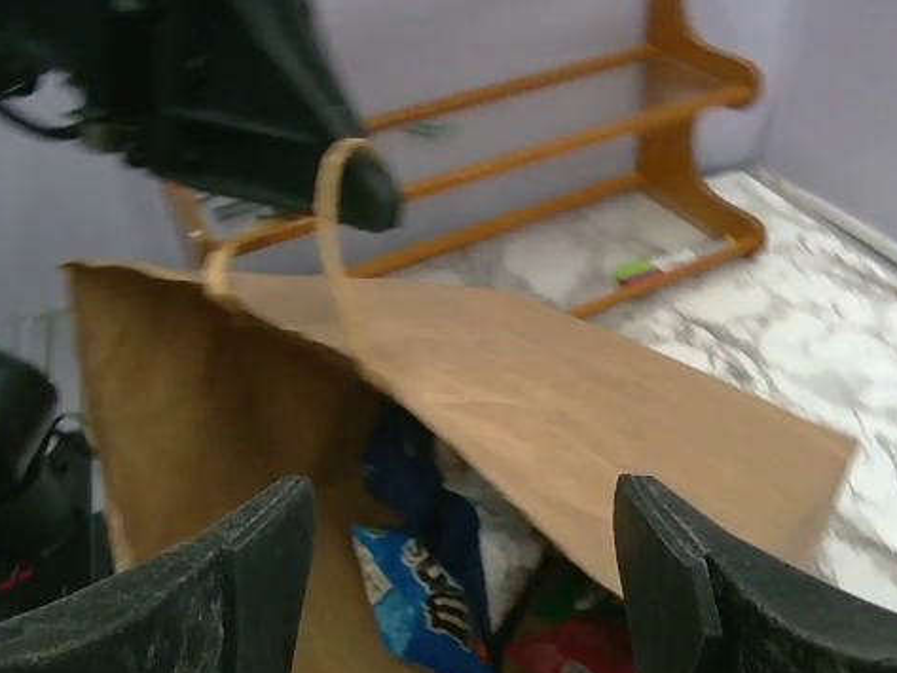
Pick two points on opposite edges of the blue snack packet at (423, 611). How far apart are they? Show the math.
Real size ~ 4.8 cm
Edges: (379, 629), (463, 595)
Apparent size = sqrt((463 - 379)**2 + (629 - 595)**2) = 91 px
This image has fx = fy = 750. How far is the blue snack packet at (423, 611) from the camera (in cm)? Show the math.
Depth = focal length * real size / apparent size = 750 * 4.8 / 91 = 39.6 cm
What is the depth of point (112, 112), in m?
0.238
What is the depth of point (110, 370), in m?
0.286
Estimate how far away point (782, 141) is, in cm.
85.0
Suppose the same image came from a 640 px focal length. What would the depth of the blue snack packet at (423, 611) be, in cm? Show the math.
Depth = focal length * real size / apparent size = 640 * 4.8 / 91 = 33.8 cm
